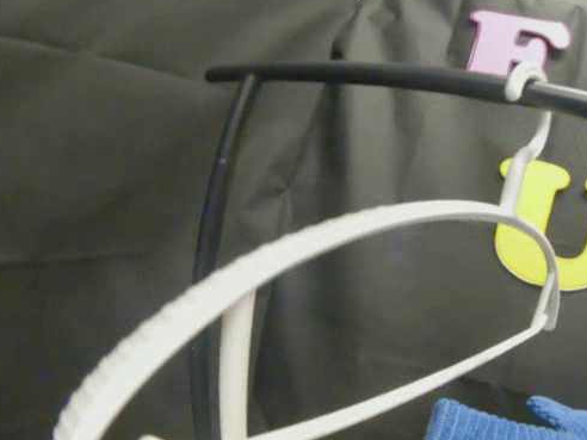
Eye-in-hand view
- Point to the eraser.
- I don't see any eraser in this image.
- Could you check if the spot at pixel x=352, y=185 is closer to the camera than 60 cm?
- nope
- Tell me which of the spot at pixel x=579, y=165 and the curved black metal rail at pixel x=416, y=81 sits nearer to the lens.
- the curved black metal rail at pixel x=416, y=81
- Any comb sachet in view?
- nope
